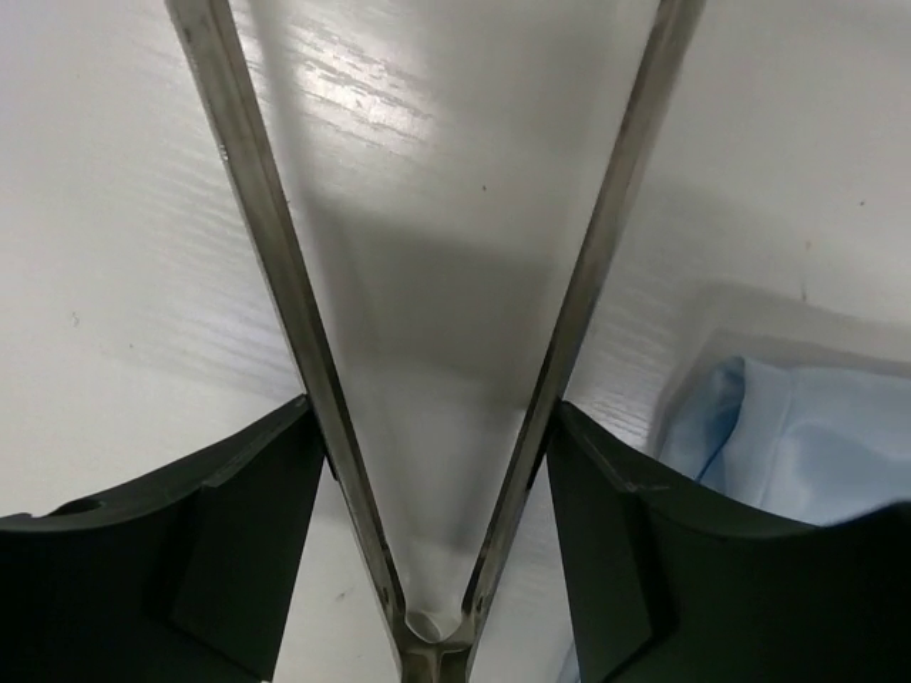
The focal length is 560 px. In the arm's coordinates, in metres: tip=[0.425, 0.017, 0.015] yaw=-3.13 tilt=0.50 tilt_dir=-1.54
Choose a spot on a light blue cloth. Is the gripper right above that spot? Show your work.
Light blue cloth: pixel (807, 444)
Going straight down, the gripper lands at: (433, 406)
Error right in the image ≈ 0.089 m
Error up in the image ≈ 0.002 m
Image right, in the arm's axes = (cos(yaw), sin(yaw)) = (cos(-3.13), sin(-3.13)) = (-1.000, -0.012)
Image up, in the arm's axes = (-sin(yaw), cos(yaw)) = (0.012, -1.000)
Move = error right × image right + error up × image up = 0.089 × (-1.000, -0.012) + 0.002 × (0.012, -1.000) = (-0.089, -0.003) m
New position = tip + move = (0.425, 0.017) + (-0.089, -0.003) = (0.336, 0.014) m
Distance to move = √((-0.089)² + (-0.003)²) = 0.089 m
Lined up (within 0.02 m)? 0.089 ≥ 0.02, so no
